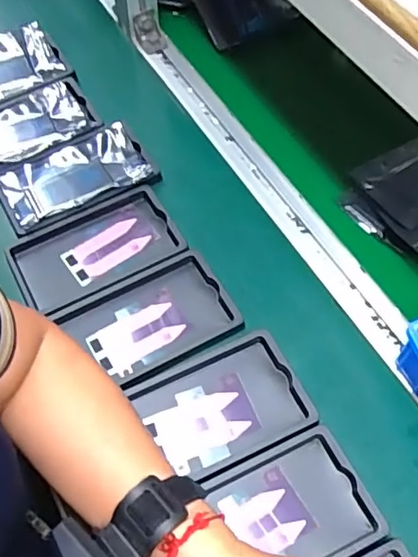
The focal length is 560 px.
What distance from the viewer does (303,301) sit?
0.533 m

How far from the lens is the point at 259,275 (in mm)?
551

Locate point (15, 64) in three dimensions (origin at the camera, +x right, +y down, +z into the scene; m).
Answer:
(-0.233, -0.256, 0.675)

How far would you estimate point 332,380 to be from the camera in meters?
0.487

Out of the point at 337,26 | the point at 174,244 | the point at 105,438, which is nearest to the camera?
the point at 105,438

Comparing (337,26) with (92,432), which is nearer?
(92,432)

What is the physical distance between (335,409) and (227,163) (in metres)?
0.285

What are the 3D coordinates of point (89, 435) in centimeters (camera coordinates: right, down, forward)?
(-8.0, 10.4, 36.3)

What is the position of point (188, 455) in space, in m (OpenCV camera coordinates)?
(-0.017, 0.142, 0.442)

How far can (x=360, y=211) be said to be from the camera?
0.574m

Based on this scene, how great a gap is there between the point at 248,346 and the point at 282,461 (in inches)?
3.96

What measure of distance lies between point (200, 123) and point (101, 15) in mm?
244

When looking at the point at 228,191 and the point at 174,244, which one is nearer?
the point at 174,244

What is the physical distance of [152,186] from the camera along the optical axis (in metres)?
0.582

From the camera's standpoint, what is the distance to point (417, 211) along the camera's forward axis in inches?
22.16

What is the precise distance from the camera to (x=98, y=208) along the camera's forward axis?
0.567m

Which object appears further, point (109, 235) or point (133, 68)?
point (133, 68)

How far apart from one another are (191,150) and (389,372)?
32.9 centimetres

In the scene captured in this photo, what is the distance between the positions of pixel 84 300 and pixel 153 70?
0.330 meters

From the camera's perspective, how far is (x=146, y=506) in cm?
33.4

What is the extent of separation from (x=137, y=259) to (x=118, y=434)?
0.688 ft

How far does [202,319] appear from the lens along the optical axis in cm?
51.0

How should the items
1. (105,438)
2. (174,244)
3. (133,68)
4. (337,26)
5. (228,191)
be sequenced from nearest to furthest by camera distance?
(105,438) < (337,26) < (174,244) < (228,191) < (133,68)
